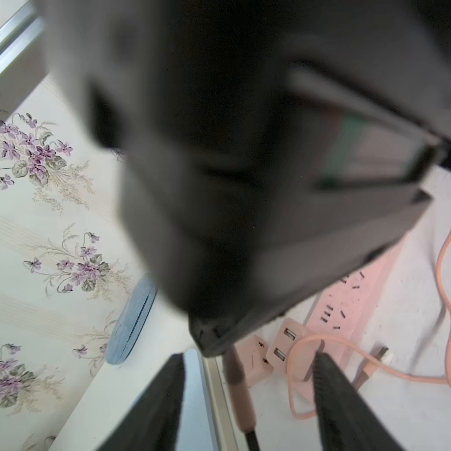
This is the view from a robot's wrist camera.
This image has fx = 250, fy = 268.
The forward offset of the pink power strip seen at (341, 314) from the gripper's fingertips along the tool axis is 12 centimeters.
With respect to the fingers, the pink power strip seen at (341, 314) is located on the right.
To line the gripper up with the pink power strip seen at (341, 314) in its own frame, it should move 9 centimeters right and 10 centimeters down.
